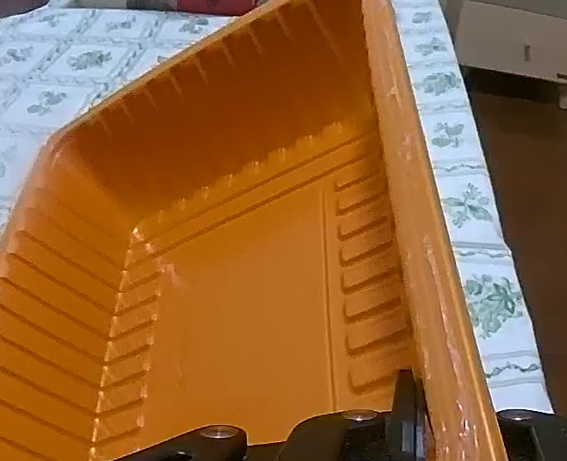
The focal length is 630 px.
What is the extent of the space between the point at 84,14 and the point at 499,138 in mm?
1176

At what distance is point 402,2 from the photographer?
30.72 inches

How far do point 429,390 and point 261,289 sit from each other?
0.468 feet

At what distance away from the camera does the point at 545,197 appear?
4.479 ft

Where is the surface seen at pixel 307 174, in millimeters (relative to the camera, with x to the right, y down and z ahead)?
(10, -24, 274)

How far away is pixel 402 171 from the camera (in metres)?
0.15

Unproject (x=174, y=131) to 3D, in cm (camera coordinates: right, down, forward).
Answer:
(-5.2, -4.6, 29.8)

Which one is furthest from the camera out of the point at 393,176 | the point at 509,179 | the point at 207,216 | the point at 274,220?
the point at 509,179

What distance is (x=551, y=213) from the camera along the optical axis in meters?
1.32

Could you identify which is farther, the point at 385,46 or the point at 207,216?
the point at 207,216

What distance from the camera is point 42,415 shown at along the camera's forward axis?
0.726ft

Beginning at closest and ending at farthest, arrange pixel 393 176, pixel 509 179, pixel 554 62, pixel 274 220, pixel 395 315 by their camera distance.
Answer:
pixel 393 176 < pixel 395 315 < pixel 274 220 < pixel 509 179 < pixel 554 62

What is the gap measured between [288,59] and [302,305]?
0.11 meters

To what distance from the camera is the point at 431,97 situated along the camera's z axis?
1.822 feet

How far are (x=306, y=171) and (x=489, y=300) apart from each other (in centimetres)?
13.2

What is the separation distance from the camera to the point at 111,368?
256mm

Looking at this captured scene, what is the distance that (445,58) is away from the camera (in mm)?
627

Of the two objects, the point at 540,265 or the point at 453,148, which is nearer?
the point at 453,148

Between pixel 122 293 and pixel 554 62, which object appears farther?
pixel 554 62

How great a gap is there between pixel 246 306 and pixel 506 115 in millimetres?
1583

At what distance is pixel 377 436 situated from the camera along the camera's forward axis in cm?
9.7

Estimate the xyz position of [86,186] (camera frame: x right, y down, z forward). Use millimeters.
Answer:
(-97, -21, 305)

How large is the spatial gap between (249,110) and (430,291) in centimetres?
18.5
